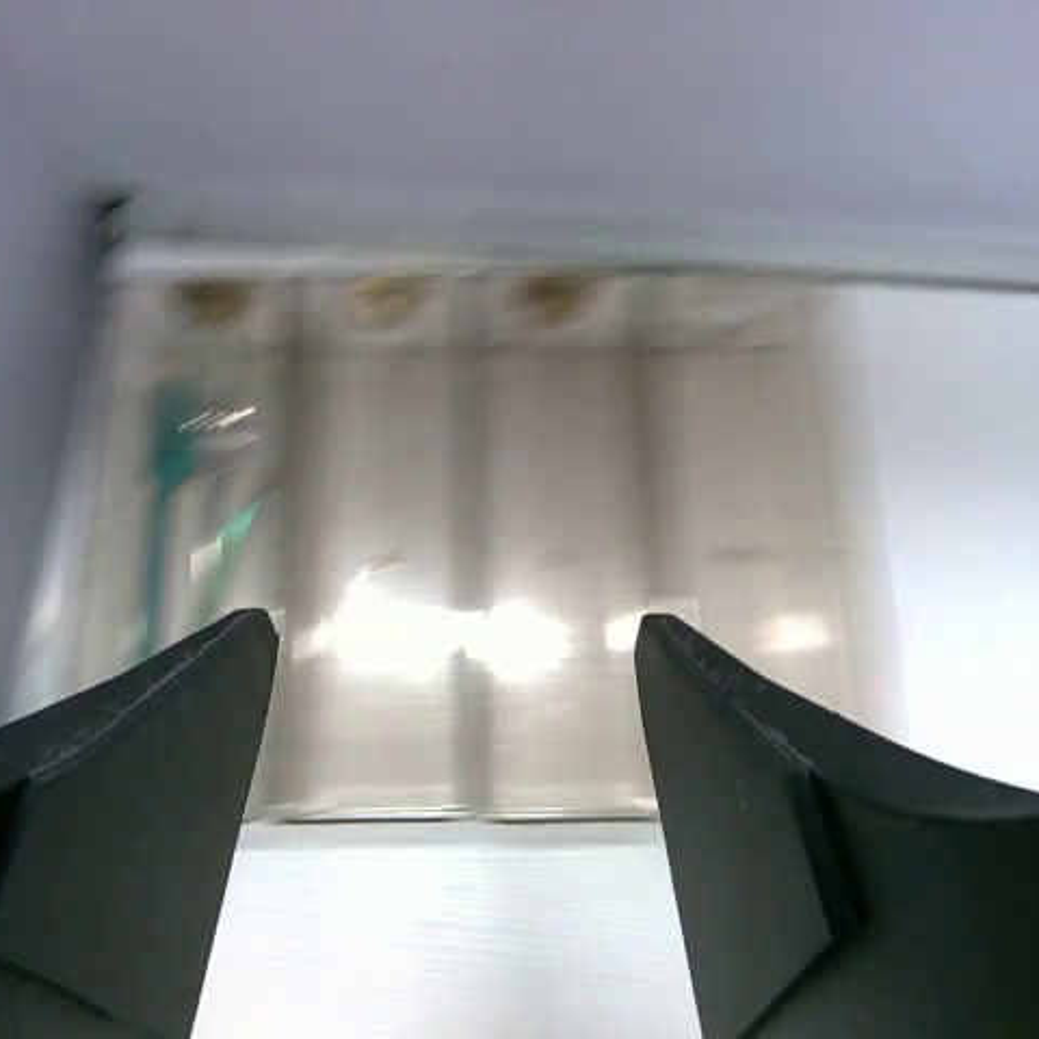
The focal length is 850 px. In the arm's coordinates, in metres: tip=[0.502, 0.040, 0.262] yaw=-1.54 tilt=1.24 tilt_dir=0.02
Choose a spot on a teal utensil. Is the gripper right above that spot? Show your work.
Teal utensil: at (172, 488)
Going straight down, the gripper lands at: (456, 760)
Gap right in the image ≈ -0.141 m
Gap up in the image ≈ 0.129 m
Image right, in the arm's axes = (cos(yaw), sin(yaw)) = (cos(-1.54), sin(-1.54)) = (0.031, -1.000)
Image up, in the arm's axes = (-sin(yaw), cos(yaw)) = (1.000, 0.031)
Move = gap right · image right + gap up · image up = -0.141 · (0.031, -1.000) + 0.129 · (1.000, 0.031) = (0.125, 0.145) m
New position = tip + move = (0.502, 0.040) + (0.125, 0.145) = (0.627, 0.185) m
Distance to move = √(0.125² + 0.145²) = 0.191 m
Lined up (within 0.02 m)? 0.191 ≥ 0.02, so no
